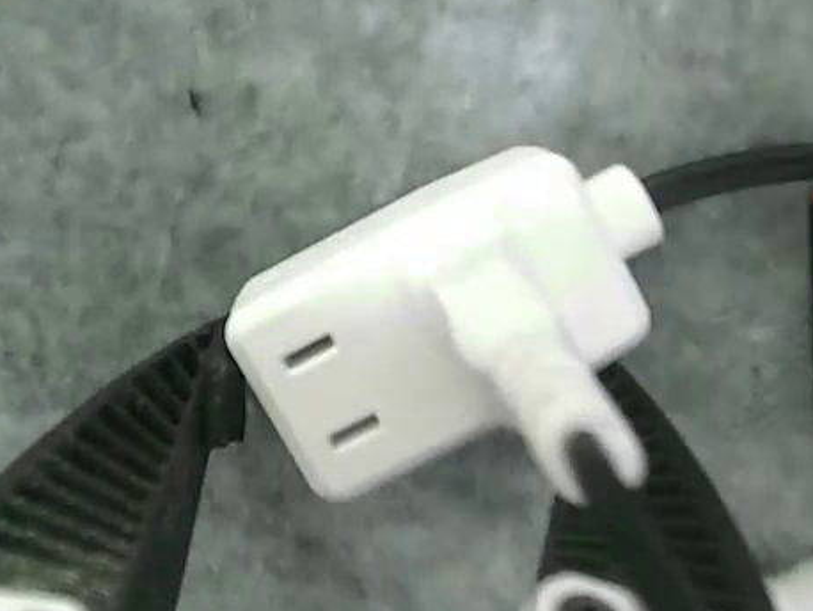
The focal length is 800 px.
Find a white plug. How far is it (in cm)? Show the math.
Position in the image: (465, 311)
Edges: (228, 321), (648, 324)
Span in pixels = sqrt((648 - 228)**2 + (324 - 321)**2) = 420 px
Real span ~ 5.6 cm
Distance = focal length * real span / span in pixels = 800 * 5.6 / 420 = 10.7 cm
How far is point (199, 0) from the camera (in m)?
0.115
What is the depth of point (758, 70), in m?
0.112
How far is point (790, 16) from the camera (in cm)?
11.0
